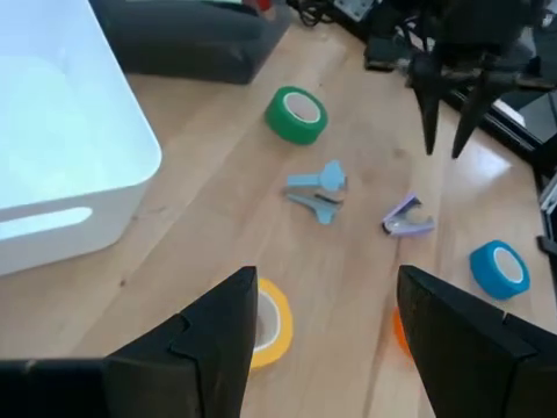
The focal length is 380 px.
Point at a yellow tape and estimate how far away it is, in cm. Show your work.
Position in the image: (276, 325)
Edge pixels: (270, 362), (277, 288)
Apparent span = sqrt((277 - 270)^2 + (362 - 288)^2) = 74 px
Real span: about 4.8 cm
Depth = focal length * real span / apparent span = 380 * 4.8 / 74 = 24.6 cm
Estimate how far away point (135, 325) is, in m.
0.229
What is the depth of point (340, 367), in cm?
27.7
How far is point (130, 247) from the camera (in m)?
0.254
